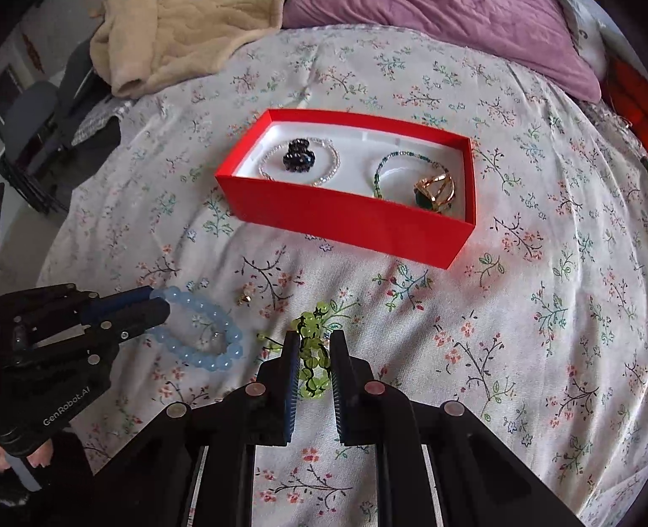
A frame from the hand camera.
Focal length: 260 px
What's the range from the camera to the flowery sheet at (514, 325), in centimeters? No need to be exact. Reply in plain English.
The range from the camera to the flowery sheet at (514, 325) is 15 cm.
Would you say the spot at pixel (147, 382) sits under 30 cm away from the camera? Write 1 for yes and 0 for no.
1
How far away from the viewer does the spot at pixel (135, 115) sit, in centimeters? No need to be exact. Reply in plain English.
Relative to the camera, the spot at pixel (135, 115) sits at a depth of 46 cm.
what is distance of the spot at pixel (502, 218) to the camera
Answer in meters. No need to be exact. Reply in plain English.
From where the picture was taken, the spot at pixel (502, 218) is about 0.19 m away.
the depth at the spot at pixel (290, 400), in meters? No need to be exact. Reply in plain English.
In camera coordinates, the spot at pixel (290, 400) has a depth of 0.07 m.
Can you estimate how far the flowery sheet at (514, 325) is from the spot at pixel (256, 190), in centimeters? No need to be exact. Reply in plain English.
The distance separating the spot at pixel (256, 190) and the flowery sheet at (514, 325) is roughly 21 cm.
